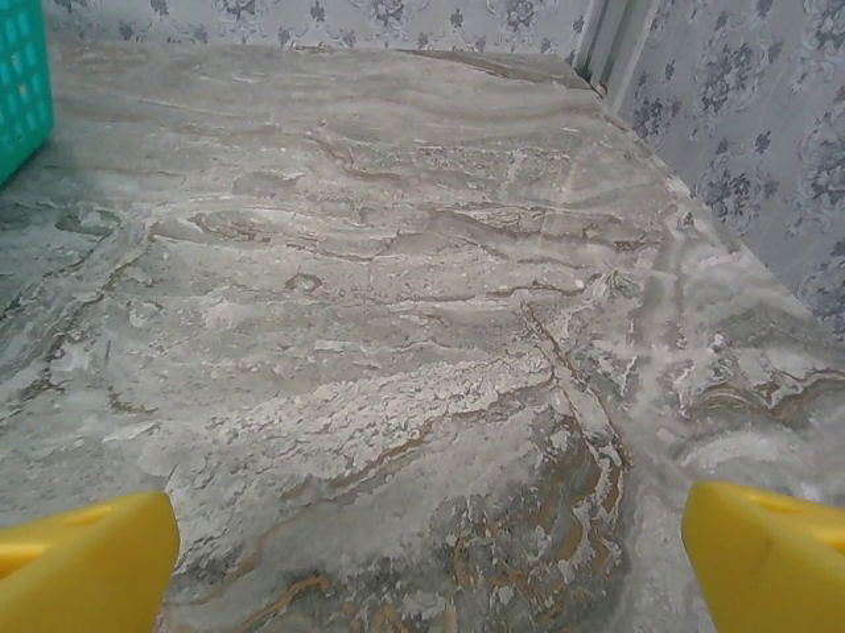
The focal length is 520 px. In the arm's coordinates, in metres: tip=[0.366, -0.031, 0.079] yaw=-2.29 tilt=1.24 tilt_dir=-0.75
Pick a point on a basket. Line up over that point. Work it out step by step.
Basket: at (20, 79)
Going straight down, the gripper lands at: (407, 616)
Offset right in the image ≈ -0.184 m
Offset up in the image ≈ 0.204 m
Image right, in the arm's axes = (cos(yaw), sin(yaw)) = (cos(-2.29), sin(-2.29)) = (-0.659, -0.752)
Image up, in the arm's axes = (-sin(yaw), cos(yaw)) = (0.752, -0.659)
Move = offset right * image right + offset up * image up = -0.184 * (-0.659, -0.752) + 0.204 * (0.752, -0.659) = (0.275, 0.004) m
New position = tip + move = (0.366, -0.031) + (0.275, 0.004) = (0.641, -0.027) m
Distance to move = sqrt(0.275^2 + 0.004^2) = 0.275 m
Already lined up (within 0.02 m)? 0.275 >= 0.02, so no
